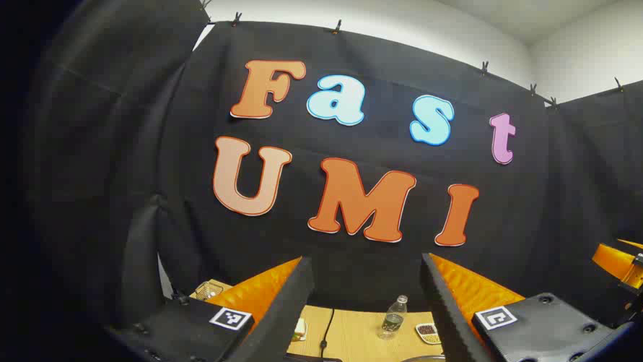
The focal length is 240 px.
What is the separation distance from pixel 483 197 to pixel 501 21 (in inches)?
95.93

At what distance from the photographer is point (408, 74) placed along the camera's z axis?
826 mm

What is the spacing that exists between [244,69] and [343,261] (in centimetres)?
102.4

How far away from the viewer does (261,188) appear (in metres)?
0.878

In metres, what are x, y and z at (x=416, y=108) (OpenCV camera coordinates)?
(0.372, -0.328, 0.820)

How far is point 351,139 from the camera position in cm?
84.7

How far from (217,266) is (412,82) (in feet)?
4.142

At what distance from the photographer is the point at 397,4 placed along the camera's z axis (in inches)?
60.45

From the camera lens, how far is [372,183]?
845 millimetres

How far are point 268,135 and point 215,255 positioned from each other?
647 mm

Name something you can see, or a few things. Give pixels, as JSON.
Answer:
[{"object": "pale wooden desk", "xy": [364, 343]}]

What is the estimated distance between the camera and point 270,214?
876 millimetres

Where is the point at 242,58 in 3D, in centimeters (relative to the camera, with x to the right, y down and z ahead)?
(-40.1, -62.9, 90.2)

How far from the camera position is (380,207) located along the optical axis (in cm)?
83.2

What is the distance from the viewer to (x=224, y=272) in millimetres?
923
